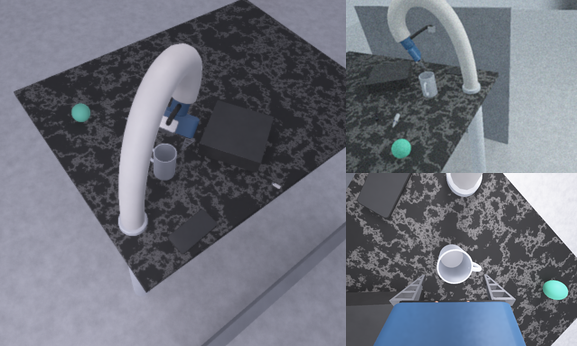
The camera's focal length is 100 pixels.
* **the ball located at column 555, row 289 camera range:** 34.0 centimeters
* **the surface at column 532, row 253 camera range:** 35.5 centimeters
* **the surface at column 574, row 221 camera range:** 131.1 centimeters
